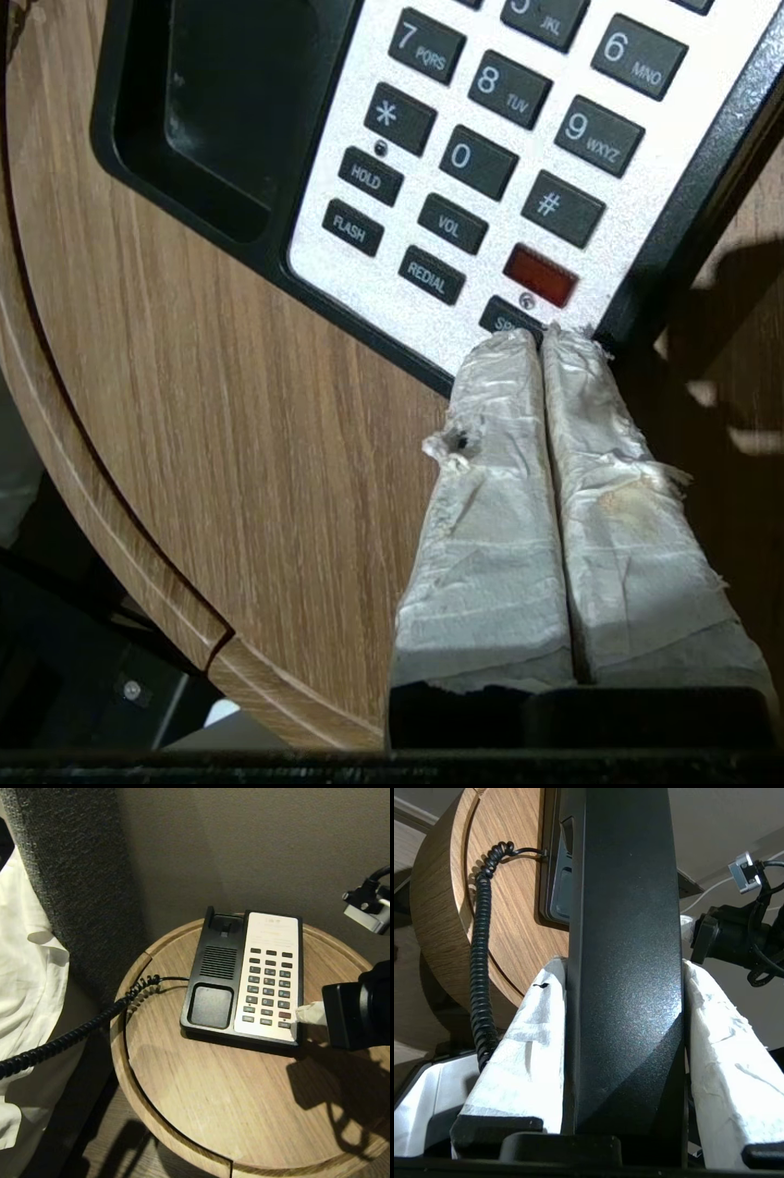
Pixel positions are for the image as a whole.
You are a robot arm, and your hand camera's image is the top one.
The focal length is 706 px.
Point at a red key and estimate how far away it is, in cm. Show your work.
Position in the image: (539, 273)
Opposite edges: (509, 258), (571, 294)
Size in pixels = √((571 - 509)² + (294 - 258)²) = 72 px
Real size ≈ 1.5 cm
Depth = focal length × real size / size in pixels = 706 × 1.5 / 72 = 14.7 cm
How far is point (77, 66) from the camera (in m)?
0.225
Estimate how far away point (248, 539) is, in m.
0.230
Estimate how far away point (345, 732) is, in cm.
21.9
